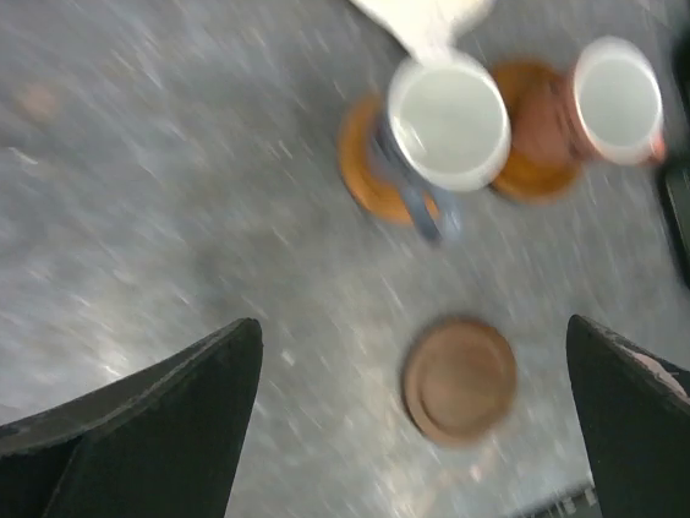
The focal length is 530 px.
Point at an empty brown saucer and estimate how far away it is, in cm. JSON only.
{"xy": [459, 380], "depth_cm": 37.6}
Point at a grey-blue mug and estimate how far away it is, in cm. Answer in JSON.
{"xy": [452, 121], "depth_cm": 29.5}
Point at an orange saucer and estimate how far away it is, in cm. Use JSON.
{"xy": [361, 162], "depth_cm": 35.1}
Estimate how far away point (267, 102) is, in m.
0.33
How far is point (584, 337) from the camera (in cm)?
13.1
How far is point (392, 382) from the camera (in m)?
0.36
